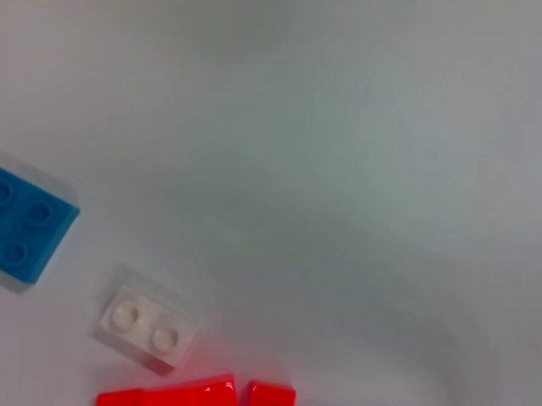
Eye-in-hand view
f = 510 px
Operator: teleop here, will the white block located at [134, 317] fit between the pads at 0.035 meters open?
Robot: Yes.
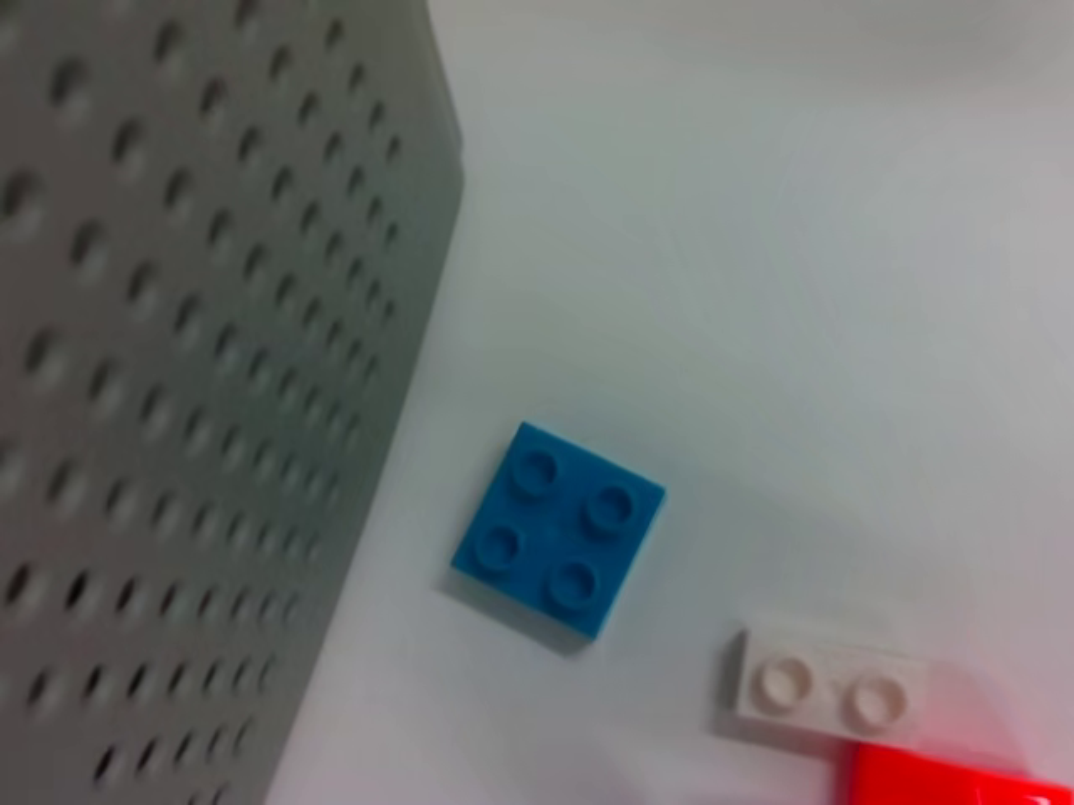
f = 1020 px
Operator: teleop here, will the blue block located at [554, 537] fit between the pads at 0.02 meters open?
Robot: No.
